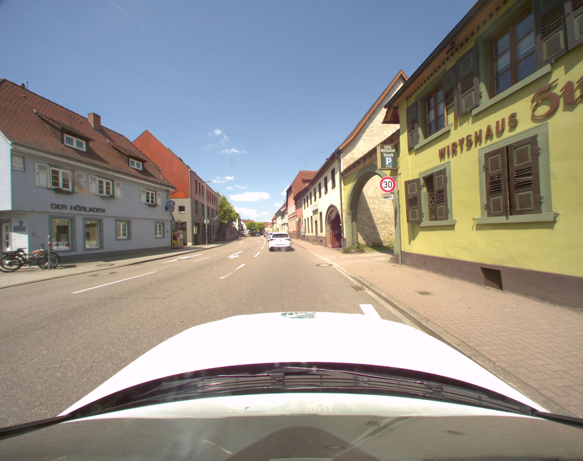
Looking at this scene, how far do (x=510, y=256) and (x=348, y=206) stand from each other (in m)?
8.88

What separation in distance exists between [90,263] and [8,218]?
3960 millimetres

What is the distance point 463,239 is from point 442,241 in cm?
70

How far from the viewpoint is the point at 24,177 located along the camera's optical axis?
10.6 metres

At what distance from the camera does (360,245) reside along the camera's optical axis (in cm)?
1343

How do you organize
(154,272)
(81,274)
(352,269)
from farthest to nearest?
(81,274) → (154,272) → (352,269)

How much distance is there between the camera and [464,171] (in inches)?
211

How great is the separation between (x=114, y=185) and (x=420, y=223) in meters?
18.6

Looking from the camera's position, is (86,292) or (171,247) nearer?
(86,292)

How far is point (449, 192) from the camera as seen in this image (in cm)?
585

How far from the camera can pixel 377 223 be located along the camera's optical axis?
1373 centimetres

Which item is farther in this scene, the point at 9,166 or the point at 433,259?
the point at 9,166

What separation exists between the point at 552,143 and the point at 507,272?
240cm

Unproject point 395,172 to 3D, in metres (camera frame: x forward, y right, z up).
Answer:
(8.20, 3.74, 2.11)

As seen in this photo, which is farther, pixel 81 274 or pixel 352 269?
pixel 81 274

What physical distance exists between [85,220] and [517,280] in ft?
64.3

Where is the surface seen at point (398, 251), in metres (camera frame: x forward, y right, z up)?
(8.48, 3.98, -0.85)

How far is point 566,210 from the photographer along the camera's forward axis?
11.6 ft

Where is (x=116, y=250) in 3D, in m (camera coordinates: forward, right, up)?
(15.22, -12.47, -1.47)

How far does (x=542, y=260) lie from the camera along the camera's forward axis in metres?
3.88

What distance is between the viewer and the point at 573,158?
3440mm

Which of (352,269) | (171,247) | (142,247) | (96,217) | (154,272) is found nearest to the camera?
(352,269)

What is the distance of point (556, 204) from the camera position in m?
3.67
